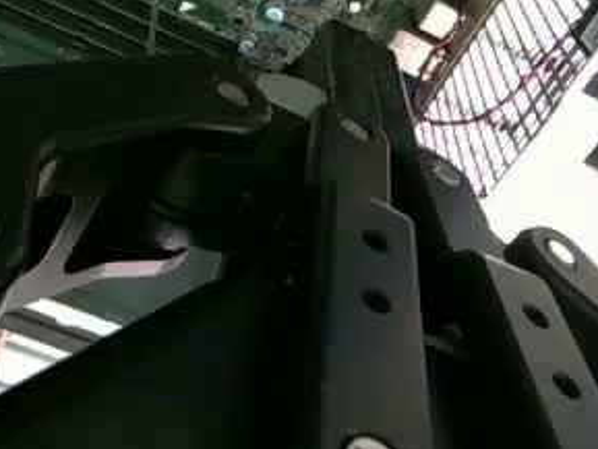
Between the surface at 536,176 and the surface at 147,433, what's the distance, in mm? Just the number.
180
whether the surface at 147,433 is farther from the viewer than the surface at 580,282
No.
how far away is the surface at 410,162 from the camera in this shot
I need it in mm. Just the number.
135
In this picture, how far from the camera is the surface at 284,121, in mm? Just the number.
127
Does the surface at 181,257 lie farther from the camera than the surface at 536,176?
No.
